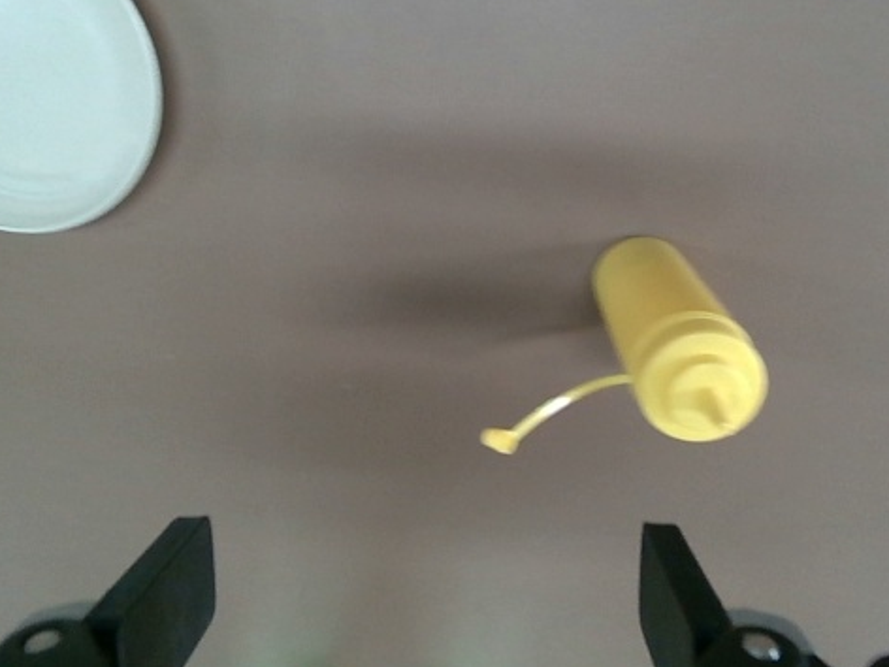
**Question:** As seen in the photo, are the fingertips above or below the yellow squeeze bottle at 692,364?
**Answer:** below

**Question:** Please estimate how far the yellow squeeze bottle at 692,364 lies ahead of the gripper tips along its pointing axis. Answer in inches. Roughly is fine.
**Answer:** 7

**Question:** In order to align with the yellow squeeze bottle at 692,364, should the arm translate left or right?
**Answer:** right

